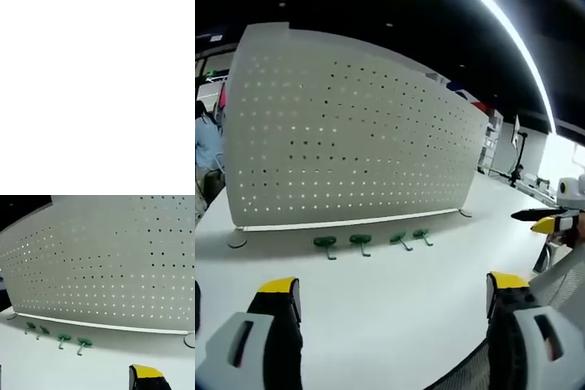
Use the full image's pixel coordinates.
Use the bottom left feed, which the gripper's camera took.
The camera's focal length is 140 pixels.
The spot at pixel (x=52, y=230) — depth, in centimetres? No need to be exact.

34 centimetres

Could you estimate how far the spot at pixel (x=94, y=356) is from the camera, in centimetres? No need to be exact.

29 centimetres

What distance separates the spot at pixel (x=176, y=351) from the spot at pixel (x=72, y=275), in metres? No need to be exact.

0.34 metres

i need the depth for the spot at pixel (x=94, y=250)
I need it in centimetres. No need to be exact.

33 centimetres

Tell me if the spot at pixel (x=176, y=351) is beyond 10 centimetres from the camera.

yes

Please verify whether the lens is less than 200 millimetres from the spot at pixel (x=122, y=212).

no

